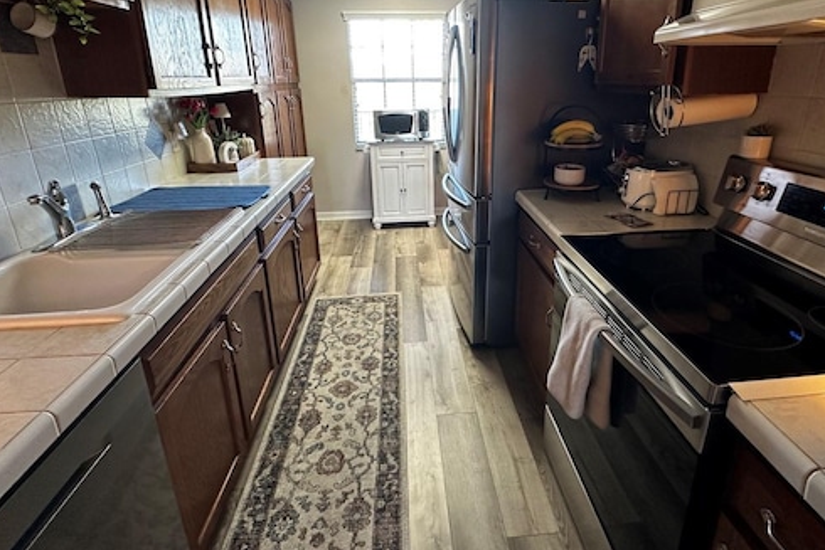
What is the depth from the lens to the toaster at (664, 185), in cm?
168.6
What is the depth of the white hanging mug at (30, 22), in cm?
129.5
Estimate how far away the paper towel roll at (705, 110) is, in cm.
146.9
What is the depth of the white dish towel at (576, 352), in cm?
121.8
